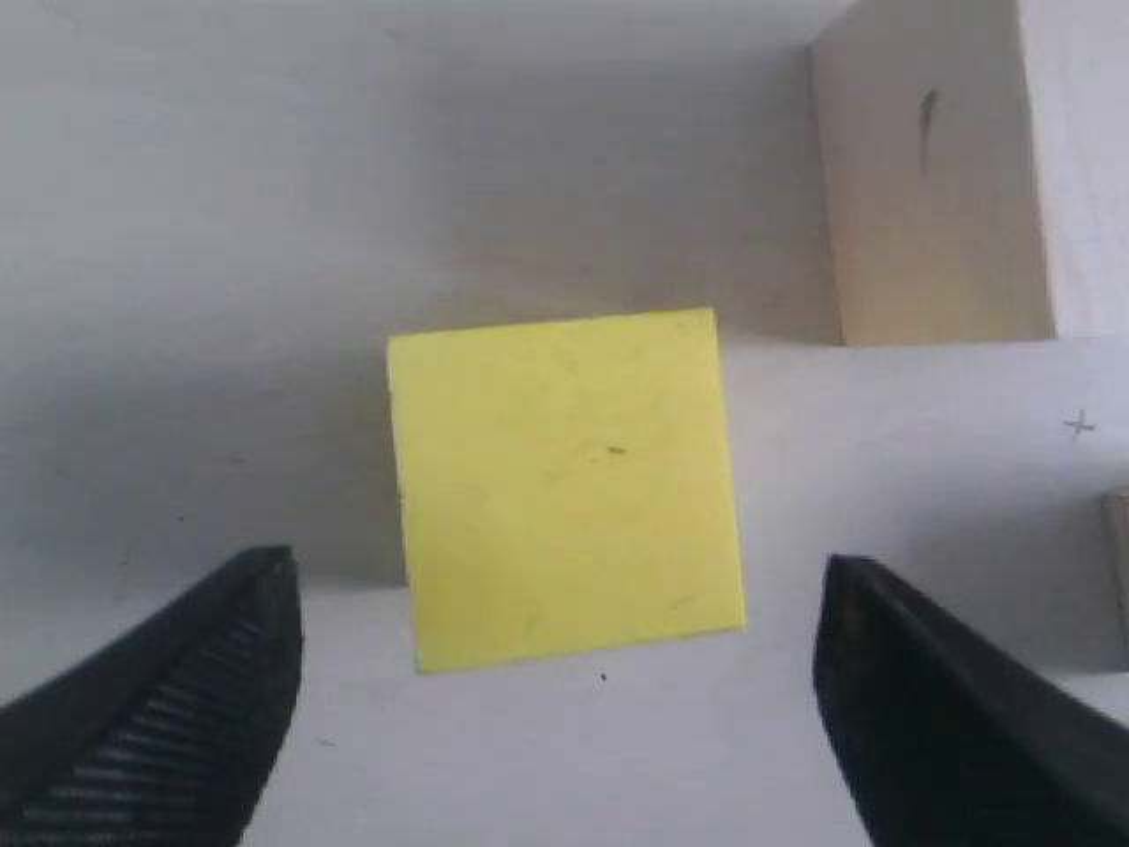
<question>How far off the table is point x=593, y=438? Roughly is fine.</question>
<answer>~6 cm</answer>
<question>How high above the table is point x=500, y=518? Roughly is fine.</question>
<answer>~6 cm</answer>
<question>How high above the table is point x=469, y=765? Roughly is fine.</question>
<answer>~0 cm</answer>
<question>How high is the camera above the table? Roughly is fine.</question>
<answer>~21 cm</answer>
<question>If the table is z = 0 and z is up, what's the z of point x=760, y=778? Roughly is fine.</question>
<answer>~0 cm</answer>
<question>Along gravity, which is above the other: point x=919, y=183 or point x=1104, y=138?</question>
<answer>point x=1104, y=138</answer>
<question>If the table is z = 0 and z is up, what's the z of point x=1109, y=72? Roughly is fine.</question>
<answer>~8 cm</answer>
